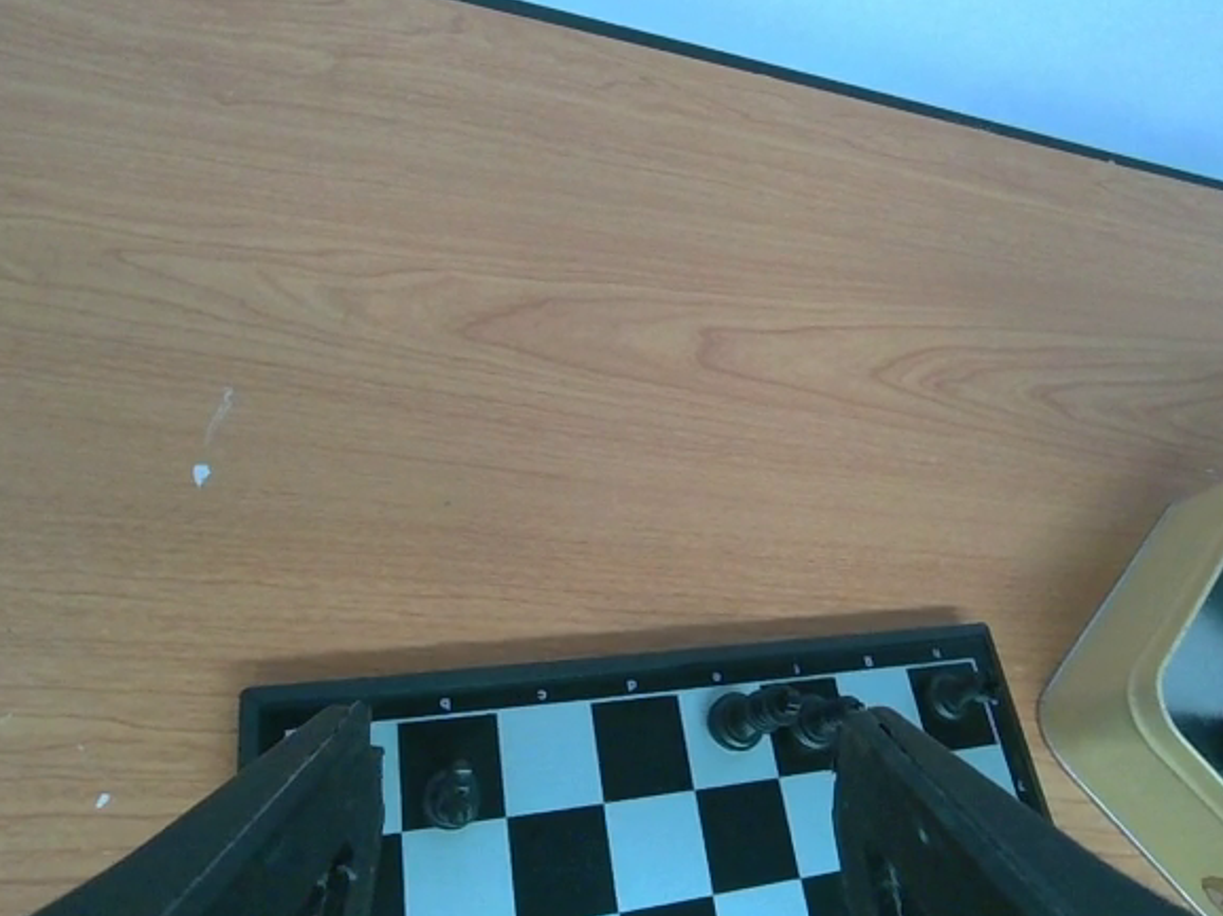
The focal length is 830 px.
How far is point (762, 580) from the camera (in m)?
0.33
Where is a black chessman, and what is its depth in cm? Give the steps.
Location: (743, 720)
Endpoints: (709, 727), (798, 710)
Span in the image = √((798 - 709)² + (727 - 710)²) = 91 px
Real span ≈ 3.1 cm
Distance from the camera = focal length × real span / span in the image = 830 × 3.1 / 91 = 28.3 cm
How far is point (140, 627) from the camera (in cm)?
26.4
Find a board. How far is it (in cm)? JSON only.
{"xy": [627, 843], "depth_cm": 26.0}
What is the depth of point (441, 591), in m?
0.30
